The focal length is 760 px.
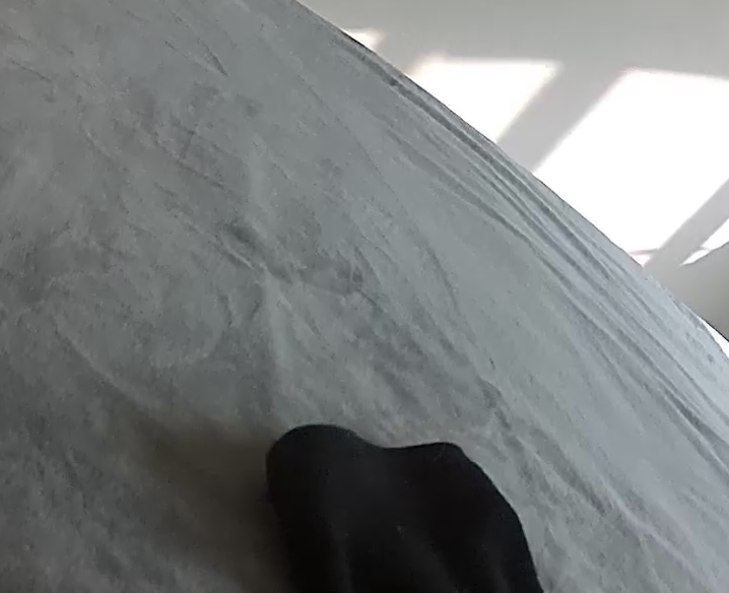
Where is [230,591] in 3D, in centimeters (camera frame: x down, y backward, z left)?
(5.8, -14.3, 2.8)

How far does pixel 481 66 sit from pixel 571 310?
101.4 centimetres

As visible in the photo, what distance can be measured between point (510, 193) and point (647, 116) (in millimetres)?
995

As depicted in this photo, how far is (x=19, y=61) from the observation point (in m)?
0.275

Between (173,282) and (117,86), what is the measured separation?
0.468ft

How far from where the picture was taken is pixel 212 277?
0.240m

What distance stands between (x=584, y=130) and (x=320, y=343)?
141.7cm

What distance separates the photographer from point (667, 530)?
332 millimetres

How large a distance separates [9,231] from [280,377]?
8.9 cm

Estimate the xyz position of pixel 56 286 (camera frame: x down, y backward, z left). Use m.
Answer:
(-0.005, -0.186, 0.079)

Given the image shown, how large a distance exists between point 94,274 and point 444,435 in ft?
0.423

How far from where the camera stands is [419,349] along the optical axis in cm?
30.4

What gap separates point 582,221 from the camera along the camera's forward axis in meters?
0.890

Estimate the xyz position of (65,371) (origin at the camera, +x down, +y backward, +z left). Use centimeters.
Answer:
(1.5, -16.5, 6.8)

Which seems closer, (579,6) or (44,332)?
(44,332)

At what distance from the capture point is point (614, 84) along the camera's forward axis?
4.859ft

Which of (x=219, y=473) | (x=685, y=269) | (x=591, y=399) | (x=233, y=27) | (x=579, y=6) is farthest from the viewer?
(x=685, y=269)

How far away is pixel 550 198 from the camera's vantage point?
85.6 centimetres

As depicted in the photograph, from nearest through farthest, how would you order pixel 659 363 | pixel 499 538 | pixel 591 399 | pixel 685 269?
pixel 499 538 < pixel 591 399 < pixel 659 363 < pixel 685 269

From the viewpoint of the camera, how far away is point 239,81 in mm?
448

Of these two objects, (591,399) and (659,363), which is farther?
(659,363)

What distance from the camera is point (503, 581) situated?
0.181 m
